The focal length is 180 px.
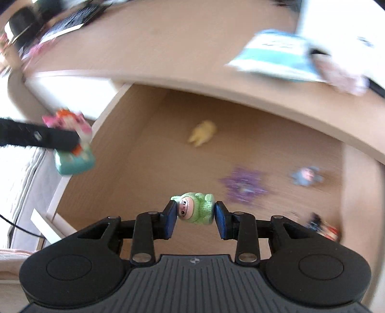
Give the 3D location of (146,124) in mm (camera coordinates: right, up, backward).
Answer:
(-93, 76, -324)

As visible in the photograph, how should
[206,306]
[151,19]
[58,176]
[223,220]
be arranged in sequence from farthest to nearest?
[58,176]
[151,19]
[223,220]
[206,306]

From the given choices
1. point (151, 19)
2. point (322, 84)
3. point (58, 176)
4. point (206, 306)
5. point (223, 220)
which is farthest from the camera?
point (58, 176)

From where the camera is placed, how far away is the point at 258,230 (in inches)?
3.45

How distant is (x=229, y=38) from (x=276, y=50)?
0.109 metres

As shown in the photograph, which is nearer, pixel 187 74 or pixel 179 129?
pixel 187 74

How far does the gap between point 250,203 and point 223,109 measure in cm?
18.0

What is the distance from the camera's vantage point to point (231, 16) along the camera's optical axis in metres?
0.313

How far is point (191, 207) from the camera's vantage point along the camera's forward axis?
128 millimetres

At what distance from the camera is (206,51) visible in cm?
24.0

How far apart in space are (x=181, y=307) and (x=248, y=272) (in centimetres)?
2.5

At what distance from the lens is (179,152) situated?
0.972 ft

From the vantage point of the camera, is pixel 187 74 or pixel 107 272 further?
pixel 187 74

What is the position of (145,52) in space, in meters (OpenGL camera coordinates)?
(-0.085, 0.188, -0.248)

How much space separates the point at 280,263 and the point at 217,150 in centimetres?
24.7

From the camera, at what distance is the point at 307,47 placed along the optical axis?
19.0 cm

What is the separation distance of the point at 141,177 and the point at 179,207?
0.174 metres

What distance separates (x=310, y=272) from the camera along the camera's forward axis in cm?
4.2

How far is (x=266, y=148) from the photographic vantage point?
11.11 inches

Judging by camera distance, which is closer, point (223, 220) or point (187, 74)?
point (223, 220)

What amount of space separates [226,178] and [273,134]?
118mm

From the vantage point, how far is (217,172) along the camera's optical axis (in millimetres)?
277

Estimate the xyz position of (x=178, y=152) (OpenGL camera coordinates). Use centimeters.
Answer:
(-2.9, 2.0, -29.6)
